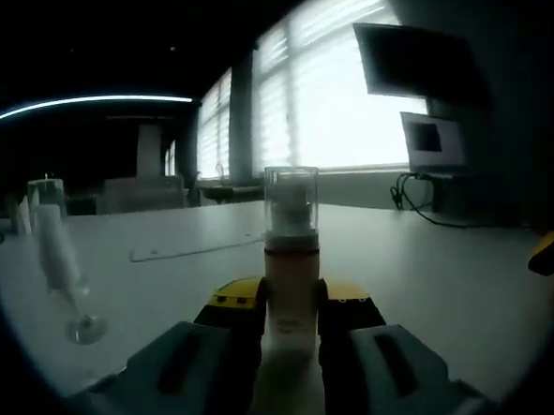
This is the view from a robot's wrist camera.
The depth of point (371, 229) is 16.6 inches.
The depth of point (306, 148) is 62.3 inches.
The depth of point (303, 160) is 63.8 inches.
